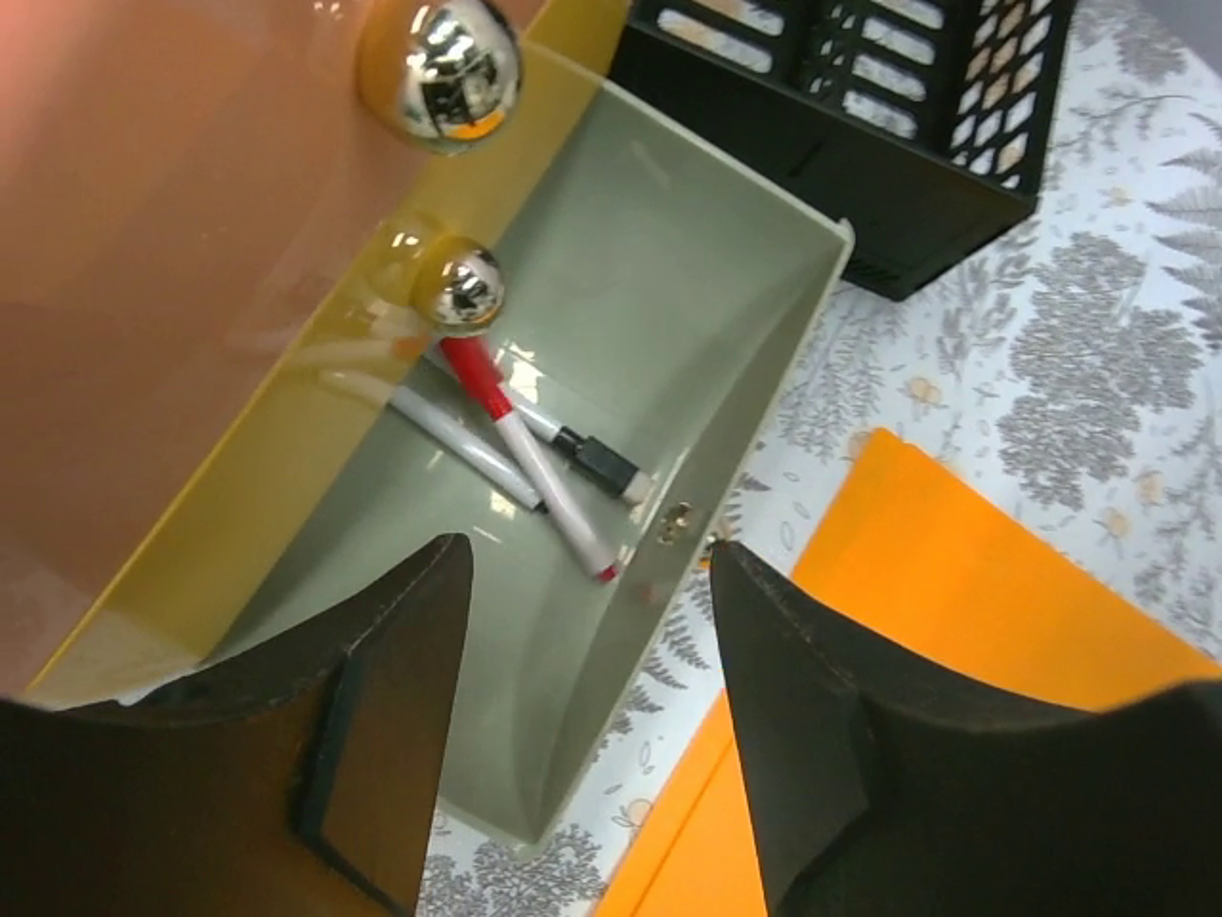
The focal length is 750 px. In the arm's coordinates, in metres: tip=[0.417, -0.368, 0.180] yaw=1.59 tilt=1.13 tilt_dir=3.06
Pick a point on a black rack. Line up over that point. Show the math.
Black rack: at (898, 113)
Where the gripper would land: (516, 598)
Gap right in the image ≈ 0.187 m
Gap up in the image ≈ 0.245 m
Image right, in the arm's axes = (cos(yaw), sin(yaw)) = (cos(1.59), sin(1.59)) = (-0.019, 1.000)
Image up, in the arm's axes = (-sin(yaw), cos(yaw)) = (-1.000, -0.019)
Move = gap right * image right + gap up * image up = 0.187 * (-0.019, 1.000) + 0.245 * (-1.000, -0.019) = (-0.249, 0.182) m
Goal = tip + move = (0.417, -0.368) + (-0.249, 0.182) = (0.168, -0.186) m
Distance to move = sqrt((-0.249)^2 + 0.182^2) = 0.308 m
Lined up to begin with (within 0.02 m)? 0.308 >= 0.02, so no
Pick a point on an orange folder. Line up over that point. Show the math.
Orange folder: at (913, 554)
Where the gripper would land: (516, 598)
Gap right in the image ≈ 0.177 m
Gap up in the image ≈ 0.023 m
Image right, in the arm's axes = (cos(yaw), sin(yaw)) = (cos(1.59), sin(1.59)) = (-0.019, 1.000)
Image up, in the arm's axes = (-sin(yaw), cos(yaw)) = (-1.000, -0.019)
Move = gap right * image right + gap up * image up = 0.177 * (-0.019, 1.000) + 0.023 * (-1.000, -0.019) = (-0.026, 0.177) m
Goal = tip + move = (0.417, -0.368) + (-0.026, 0.177) = (0.391, -0.191) m
Distance to move = sqrt((-0.026)^2 + 0.177^2) = 0.179 m
Lined up to begin with (within 0.02 m)? 0.179 >= 0.02, so no
